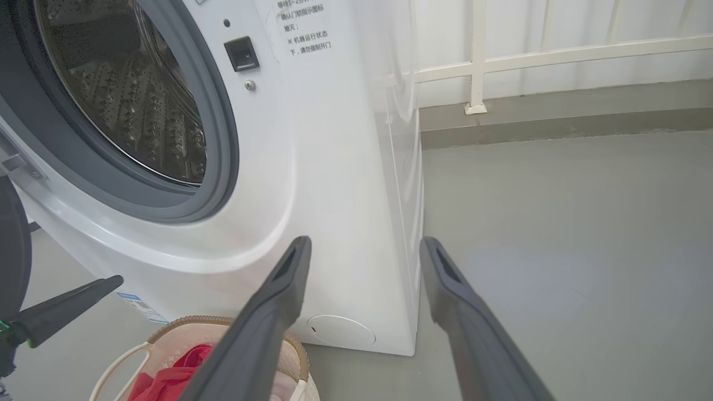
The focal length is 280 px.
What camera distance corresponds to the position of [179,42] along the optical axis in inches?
7.58

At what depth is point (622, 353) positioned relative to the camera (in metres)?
0.35

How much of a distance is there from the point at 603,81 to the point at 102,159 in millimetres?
1279

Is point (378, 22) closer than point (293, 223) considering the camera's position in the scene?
Yes

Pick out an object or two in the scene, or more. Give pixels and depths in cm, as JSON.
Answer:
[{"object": "drum", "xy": [128, 94], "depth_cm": 46.6}]

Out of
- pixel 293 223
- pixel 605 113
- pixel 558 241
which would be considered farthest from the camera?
pixel 605 113

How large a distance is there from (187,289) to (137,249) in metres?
0.09

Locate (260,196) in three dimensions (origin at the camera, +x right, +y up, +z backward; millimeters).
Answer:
(-94, 2, -273)

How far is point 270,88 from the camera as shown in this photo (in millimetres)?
200

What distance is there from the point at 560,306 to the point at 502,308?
0.09 meters

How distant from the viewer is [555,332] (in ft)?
1.28

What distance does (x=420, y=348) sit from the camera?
1.349ft

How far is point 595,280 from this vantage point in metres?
0.44

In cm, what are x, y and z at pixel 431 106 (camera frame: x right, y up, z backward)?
(25.7, 31.1, -91.9)

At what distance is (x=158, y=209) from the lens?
32.3 centimetres

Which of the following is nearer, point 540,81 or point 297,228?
point 297,228

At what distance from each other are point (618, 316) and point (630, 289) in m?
0.06

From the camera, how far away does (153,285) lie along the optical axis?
420mm
